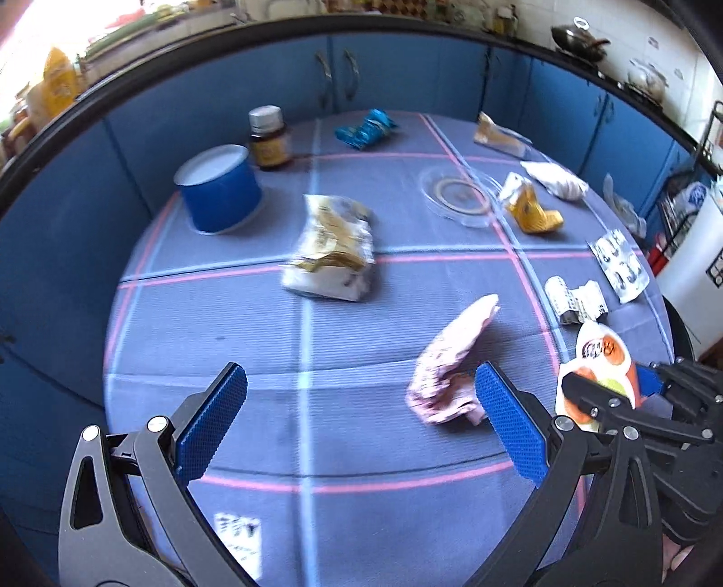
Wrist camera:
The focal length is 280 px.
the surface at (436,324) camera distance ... 172 millimeters
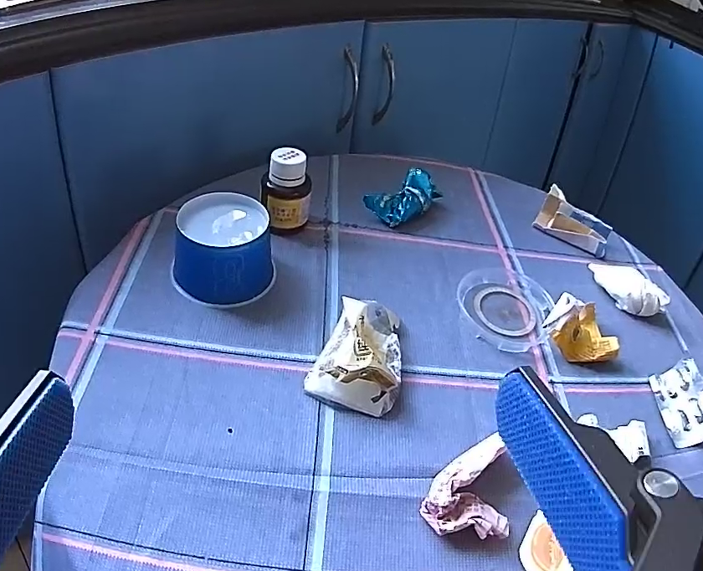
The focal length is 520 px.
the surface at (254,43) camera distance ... 483 millimeters
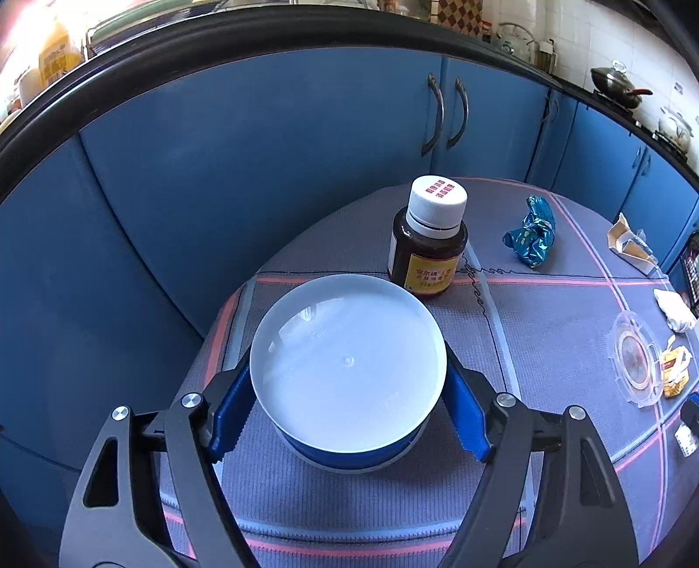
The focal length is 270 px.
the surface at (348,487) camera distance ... 100 millimeters
